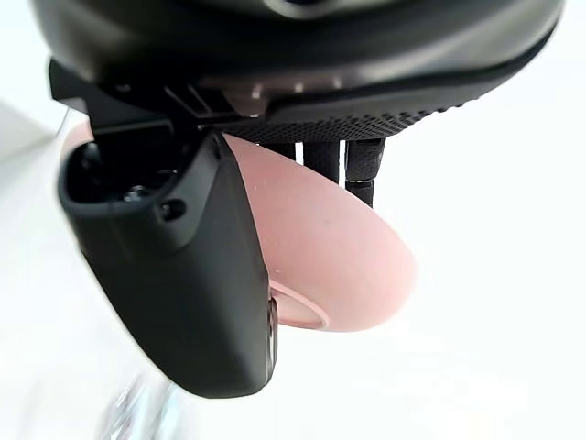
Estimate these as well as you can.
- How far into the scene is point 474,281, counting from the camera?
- 32.6 centimeters
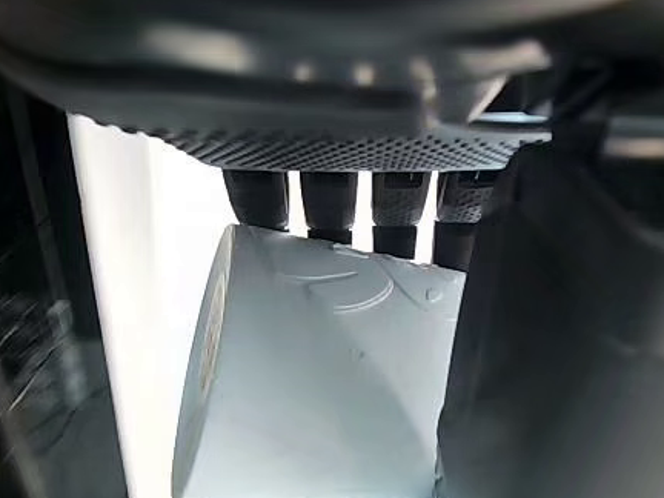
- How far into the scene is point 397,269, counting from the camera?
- 10.1 centimeters
